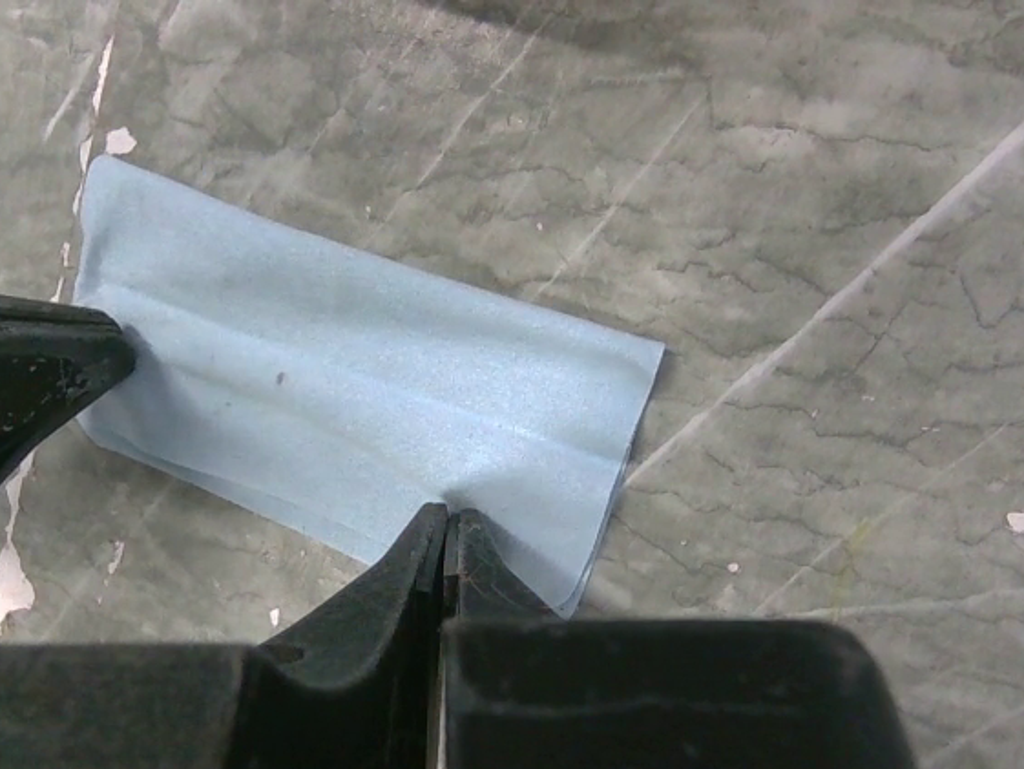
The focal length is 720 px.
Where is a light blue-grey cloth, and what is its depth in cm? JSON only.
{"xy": [329, 384], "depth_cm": 15.9}
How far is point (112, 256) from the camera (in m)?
0.173
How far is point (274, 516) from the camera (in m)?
0.168
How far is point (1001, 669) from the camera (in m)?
0.126
